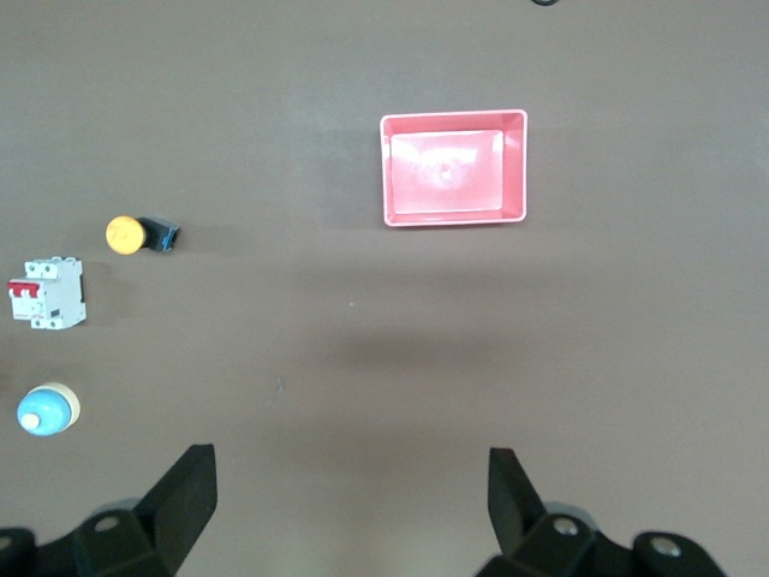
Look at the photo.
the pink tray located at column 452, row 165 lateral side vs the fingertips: right
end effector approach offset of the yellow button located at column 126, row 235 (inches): 12.8
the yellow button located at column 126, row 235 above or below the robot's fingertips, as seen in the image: above
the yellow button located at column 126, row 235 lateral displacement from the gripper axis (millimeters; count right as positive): -254
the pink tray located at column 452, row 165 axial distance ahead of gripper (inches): 15.1
